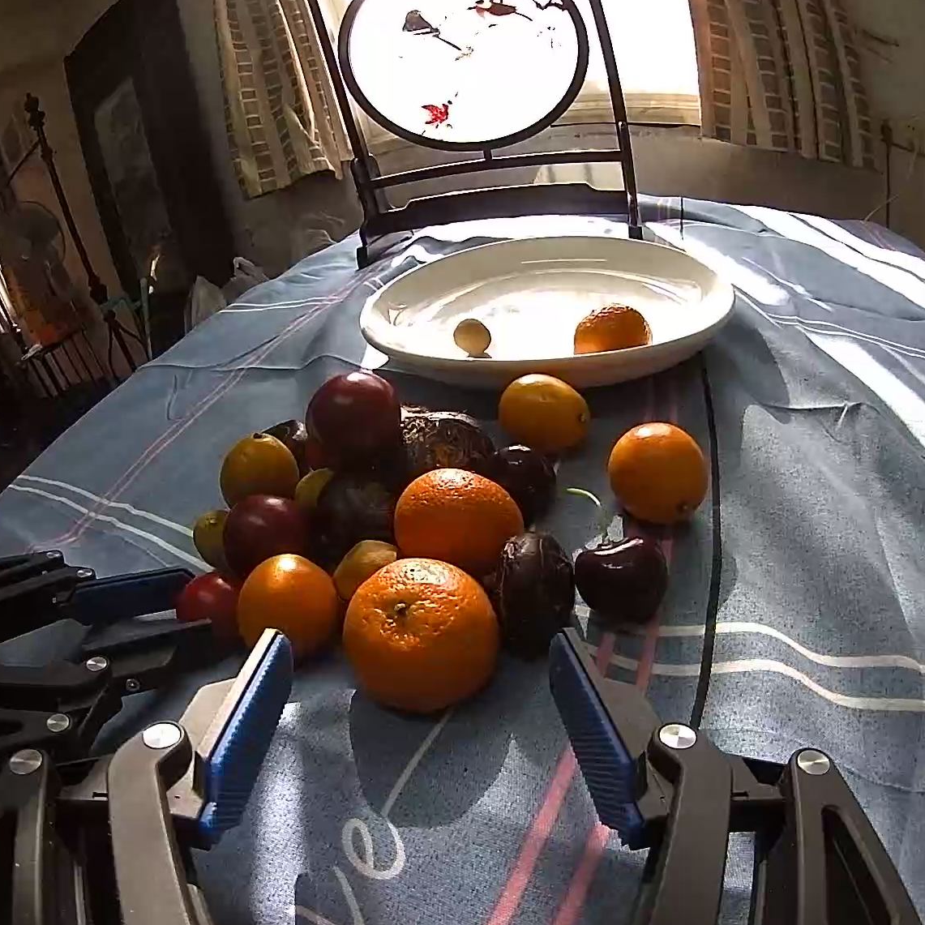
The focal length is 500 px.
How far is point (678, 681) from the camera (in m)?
0.13
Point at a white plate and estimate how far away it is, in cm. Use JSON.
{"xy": [529, 289], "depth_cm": 37.2}
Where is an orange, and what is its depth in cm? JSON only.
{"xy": [421, 633], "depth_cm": 12.7}
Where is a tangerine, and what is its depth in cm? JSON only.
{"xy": [655, 461], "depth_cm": 16.2}
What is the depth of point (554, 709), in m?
0.13
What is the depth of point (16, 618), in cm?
14.7
